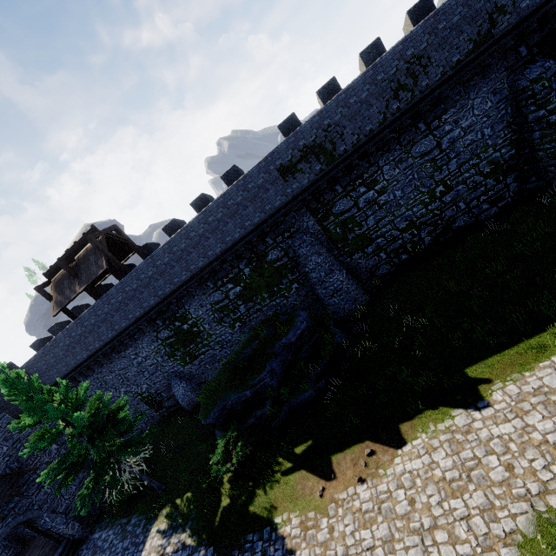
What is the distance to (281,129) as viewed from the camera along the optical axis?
17812 millimetres

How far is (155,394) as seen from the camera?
22.8 m

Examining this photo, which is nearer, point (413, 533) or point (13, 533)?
point (413, 533)

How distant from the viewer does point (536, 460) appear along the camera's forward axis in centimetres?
707

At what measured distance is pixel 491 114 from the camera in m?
13.9

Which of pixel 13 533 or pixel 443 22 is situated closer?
pixel 443 22

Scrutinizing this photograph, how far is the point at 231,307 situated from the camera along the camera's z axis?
19.0 meters

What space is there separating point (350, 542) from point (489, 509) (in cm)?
401

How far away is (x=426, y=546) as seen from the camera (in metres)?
7.17

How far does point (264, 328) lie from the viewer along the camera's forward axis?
52.3ft

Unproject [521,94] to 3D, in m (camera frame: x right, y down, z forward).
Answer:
(11.59, -8.74, 13.22)

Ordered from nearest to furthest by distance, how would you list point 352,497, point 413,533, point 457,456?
point 413,533 < point 457,456 < point 352,497

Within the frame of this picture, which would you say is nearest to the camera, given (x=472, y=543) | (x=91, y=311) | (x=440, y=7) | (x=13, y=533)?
(x=472, y=543)

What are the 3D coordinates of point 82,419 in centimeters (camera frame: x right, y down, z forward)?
(-902, 653, 1286)

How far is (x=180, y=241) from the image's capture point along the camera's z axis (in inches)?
656

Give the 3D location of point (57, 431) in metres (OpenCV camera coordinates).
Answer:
(-10.40, 7.24, 13.12)

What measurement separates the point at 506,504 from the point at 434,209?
534 inches

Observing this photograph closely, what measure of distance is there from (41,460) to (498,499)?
80.1 ft

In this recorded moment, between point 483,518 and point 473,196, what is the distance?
14835mm

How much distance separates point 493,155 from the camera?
578 inches

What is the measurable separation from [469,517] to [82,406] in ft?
53.1

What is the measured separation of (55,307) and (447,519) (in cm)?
2377

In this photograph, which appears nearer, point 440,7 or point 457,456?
point 457,456
